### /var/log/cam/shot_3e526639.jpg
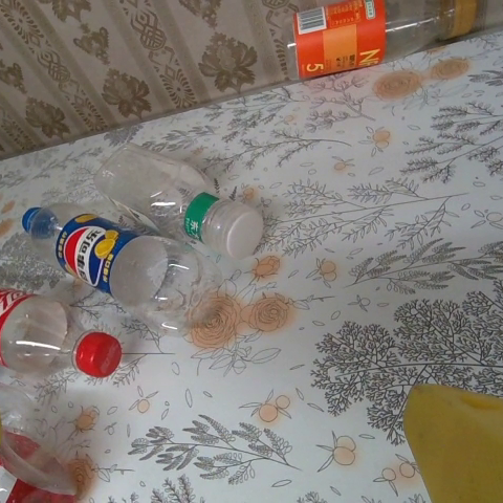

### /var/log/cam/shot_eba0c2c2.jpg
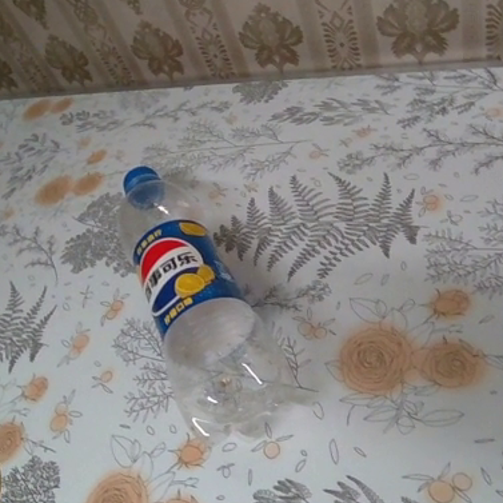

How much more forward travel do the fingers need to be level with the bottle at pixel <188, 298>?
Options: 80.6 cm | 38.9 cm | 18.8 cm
18.8 cm

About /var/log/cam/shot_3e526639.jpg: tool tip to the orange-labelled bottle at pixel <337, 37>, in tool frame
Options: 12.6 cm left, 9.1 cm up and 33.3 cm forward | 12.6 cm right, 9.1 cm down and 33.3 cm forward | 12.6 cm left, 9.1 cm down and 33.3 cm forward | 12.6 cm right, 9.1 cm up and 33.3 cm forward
12.6 cm right, 9.1 cm up and 33.3 cm forward

